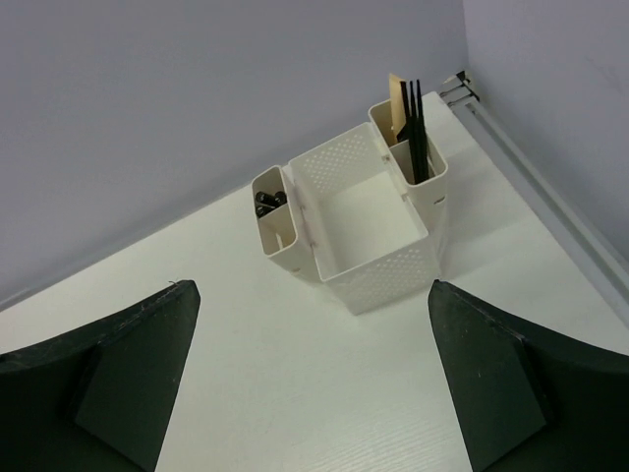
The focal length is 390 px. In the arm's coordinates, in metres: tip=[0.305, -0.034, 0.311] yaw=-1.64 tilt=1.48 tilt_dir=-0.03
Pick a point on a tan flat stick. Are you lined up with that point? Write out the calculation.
Tan flat stick: pixel (395, 98)
Spot straight below the gripper: (437, 421)
Offset right in the image ≈ 0.033 m (measured parallel to the ground, though from here the point appears left of the landing spot)
Offset up in the image ≈ 0.296 m
Image right, in the arm's axes = (cos(yaw), sin(yaw)) = (cos(-1.64), sin(-1.64)) = (-0.069, -0.998)
Image up, in the arm's axes = (-sin(yaw), cos(yaw)) = (0.998, -0.069)
Move = offset right × image right + offset up × image up = 0.033 × (-0.069, -0.998) + 0.296 × (0.998, -0.069) = (0.293, -0.053) m
Target = tip + move = (0.305, -0.034) + (0.293, -0.053) = (0.598, -0.087) m
Distance to move = √(0.293² + (-0.053)²) = 0.298 m
Lined up (within 0.02 m)? 0.298 ≥ 0.02, so no
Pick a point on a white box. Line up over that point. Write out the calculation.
White box: pixel (388, 270)
Spot straight below the gripper: (437, 421)
Offset right in the image ≈ -0.015 m
Offset up in the image ≈ 0.135 m
Image right, in the arm's axes = (cos(yaw), sin(yaw)) = (cos(-1.64), sin(-1.64)) = (-0.069, -0.998)
Image up, in the arm's axes = (-sin(yaw), cos(yaw)) = (0.998, -0.069)
Move = offset right × image right + offset up × image up = -0.015 × (-0.069, -0.998) + 0.135 × (0.998, -0.069) = (0.136, 0.006) m
Target = tip + move = (0.305, -0.034) + (0.136, 0.006) = (0.441, -0.028) m
Distance to move = √(0.136² + 0.006²) = 0.136 m
Lined up already (within 0.02 m)? 0.136 ≥ 0.02, so no
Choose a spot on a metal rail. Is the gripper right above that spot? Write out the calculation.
Metal rail: pixel (531, 187)
Spot straight below the gripper: (437, 421)
Offset right in the image ≈ 0.161 m
Offset up in the image ≈ 0.263 m
Image right, in the arm's axes = (cos(yaw), sin(yaw)) = (cos(-1.64), sin(-1.64)) = (-0.069, -0.998)
Image up, in the arm's axes = (-sin(yaw), cos(yaw)) = (0.998, -0.069)
Move = offset right × image right + offset up × image up = 0.161 × (-0.069, -0.998) + 0.263 × (0.998, -0.069) = (0.251, -0.179) m
Target = tip + move = (0.305, -0.034) + (0.251, -0.179) = (0.556, -0.213) m
Distance to move = √(0.251² + (-0.179)²) = 0.308 m
Lined up (within 0.02 m)? 0.308 ≥ 0.02, so no
